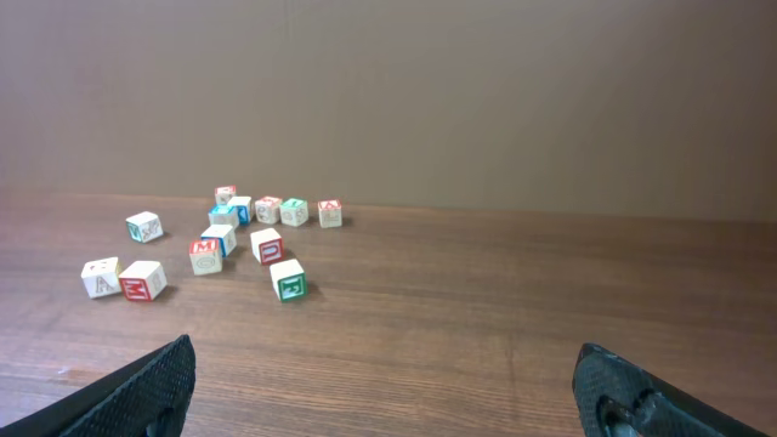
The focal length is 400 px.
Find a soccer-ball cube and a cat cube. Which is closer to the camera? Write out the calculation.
Soccer-ball cube: pixel (203, 249), depth: about 45.7 cm
Cat cube: pixel (143, 279), depth: about 40.5 cm
Depths: 40.5 < 45.7
Closer to the camera: cat cube
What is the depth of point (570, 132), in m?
0.559
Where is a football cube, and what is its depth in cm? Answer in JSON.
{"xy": [143, 225], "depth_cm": 52.2}
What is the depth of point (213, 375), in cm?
32.5
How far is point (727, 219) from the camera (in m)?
0.586
